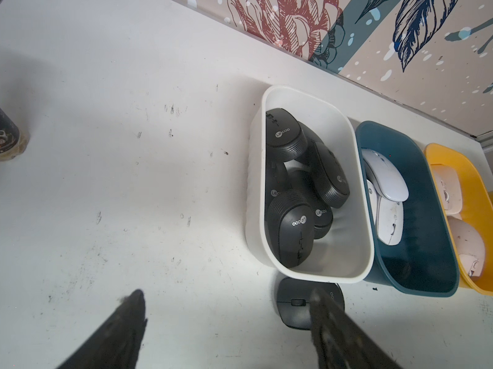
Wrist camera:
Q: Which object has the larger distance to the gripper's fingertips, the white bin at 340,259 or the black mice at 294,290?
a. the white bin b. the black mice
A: a
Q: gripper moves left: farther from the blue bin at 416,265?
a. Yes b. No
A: a
